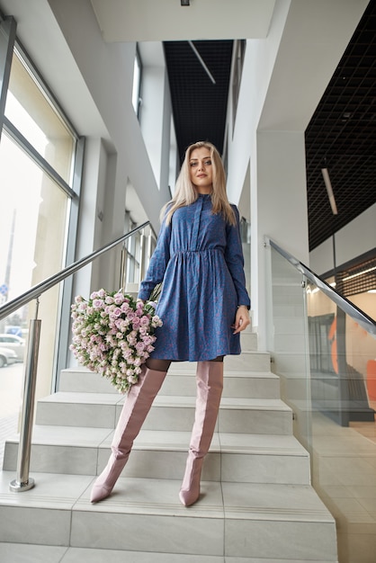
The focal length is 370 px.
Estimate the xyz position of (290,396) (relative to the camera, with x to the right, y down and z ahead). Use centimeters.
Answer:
(63, 70, 228)

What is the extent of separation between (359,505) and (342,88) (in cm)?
370

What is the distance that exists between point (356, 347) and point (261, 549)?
0.86 meters

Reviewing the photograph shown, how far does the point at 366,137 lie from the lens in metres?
4.66

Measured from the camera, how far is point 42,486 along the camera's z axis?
165 centimetres

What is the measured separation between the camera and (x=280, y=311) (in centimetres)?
282

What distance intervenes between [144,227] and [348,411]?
323 cm

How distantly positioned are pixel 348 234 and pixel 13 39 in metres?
6.86

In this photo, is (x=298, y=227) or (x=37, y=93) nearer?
(x=37, y=93)

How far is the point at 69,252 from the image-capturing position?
327 cm

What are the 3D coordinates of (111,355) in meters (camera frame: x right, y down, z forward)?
(-0.31, 0.31, 1.53)

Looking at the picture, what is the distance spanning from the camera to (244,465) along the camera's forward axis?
5.85ft

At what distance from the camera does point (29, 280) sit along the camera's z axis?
271cm

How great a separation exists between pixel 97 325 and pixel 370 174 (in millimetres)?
5513

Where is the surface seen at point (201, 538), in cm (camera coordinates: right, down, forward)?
(5, 99, 143)

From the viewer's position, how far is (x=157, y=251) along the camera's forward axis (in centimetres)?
173

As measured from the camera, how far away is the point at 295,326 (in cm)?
239

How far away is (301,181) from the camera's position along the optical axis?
11.4ft

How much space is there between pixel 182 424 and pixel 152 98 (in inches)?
269

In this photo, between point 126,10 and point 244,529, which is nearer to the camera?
point 244,529

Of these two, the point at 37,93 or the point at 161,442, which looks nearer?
the point at 161,442

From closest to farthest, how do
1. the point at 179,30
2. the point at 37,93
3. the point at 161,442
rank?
the point at 161,442
the point at 37,93
the point at 179,30

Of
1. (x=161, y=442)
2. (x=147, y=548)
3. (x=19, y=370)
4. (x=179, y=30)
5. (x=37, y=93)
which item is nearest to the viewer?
(x=147, y=548)
